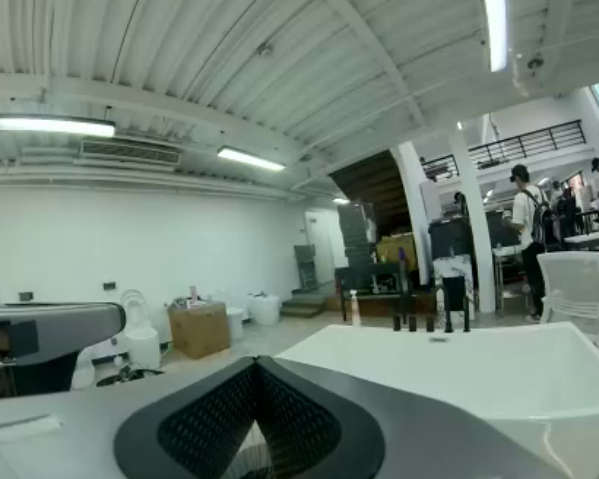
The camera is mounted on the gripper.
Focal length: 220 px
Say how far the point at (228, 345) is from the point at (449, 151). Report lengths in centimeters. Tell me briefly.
Going straight from the point at (228, 345) to the point at (449, 151) covers 790.9 centimeters.
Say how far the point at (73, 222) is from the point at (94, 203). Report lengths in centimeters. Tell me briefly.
Going straight from the point at (73, 222) to the point at (94, 203) covers 39.5 centimeters.
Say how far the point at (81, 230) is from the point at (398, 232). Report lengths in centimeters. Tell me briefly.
Going straight from the point at (81, 230) to the point at (398, 232) covers 525.9 centimeters.
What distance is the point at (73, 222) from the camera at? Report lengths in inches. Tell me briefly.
The point at (73, 222) appears at a camera distance of 77.8 inches.
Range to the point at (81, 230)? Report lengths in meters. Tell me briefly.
Looking through the camera, the point at (81, 230) is about 2.045 meters away.
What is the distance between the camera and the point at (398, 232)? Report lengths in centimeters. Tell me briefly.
Measured from the camera, the point at (398, 232) is 424.5 centimeters away.
